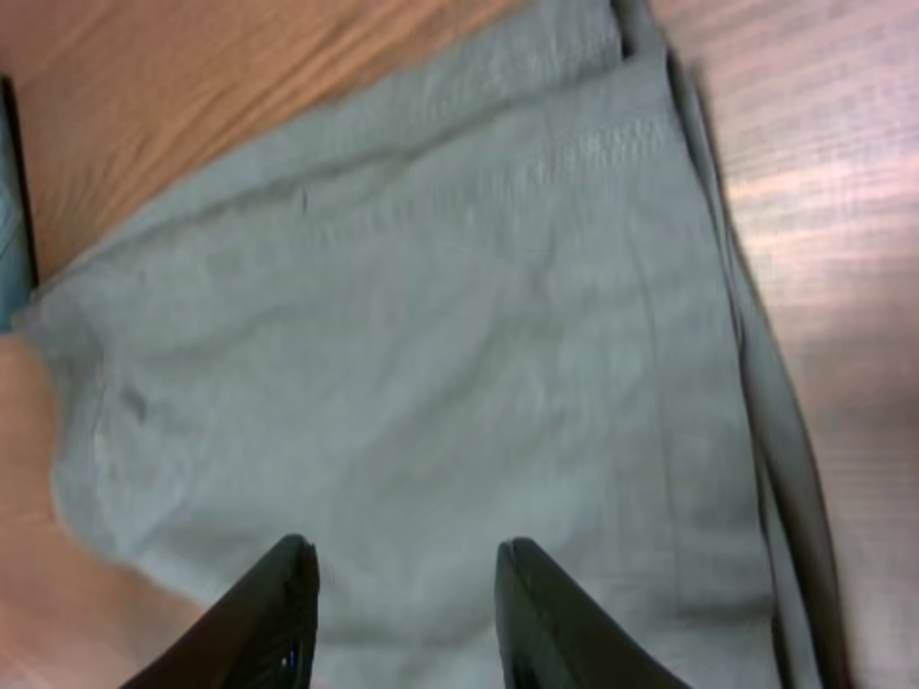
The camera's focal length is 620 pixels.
### Along the approach direction, how far is the grey fabric at pixel column 406, row 347 past the fingertips? [centimeters] No need to be exact. Reply in plain English.
20 cm.

